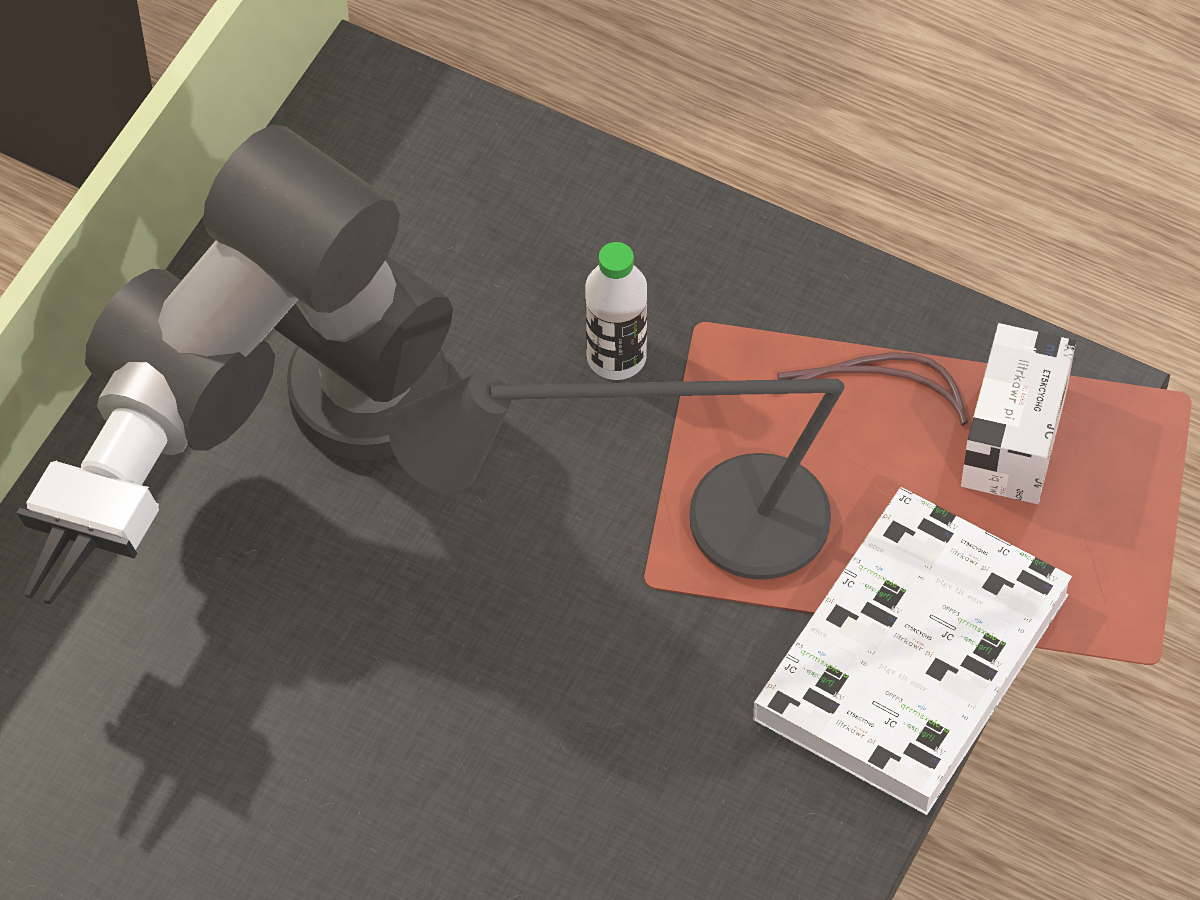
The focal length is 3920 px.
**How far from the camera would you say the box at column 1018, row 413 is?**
Around 3.4 m.

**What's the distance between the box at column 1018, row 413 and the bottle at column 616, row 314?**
Around 0.4 m.

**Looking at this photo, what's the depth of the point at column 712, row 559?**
Around 3.4 m.

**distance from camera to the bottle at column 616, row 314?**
Around 3.4 m.

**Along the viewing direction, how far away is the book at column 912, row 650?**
Around 3.3 m.

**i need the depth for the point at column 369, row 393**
Around 3.4 m.

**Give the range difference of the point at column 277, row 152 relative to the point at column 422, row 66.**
Around -0.5 m.

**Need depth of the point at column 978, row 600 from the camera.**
Around 3.4 m.

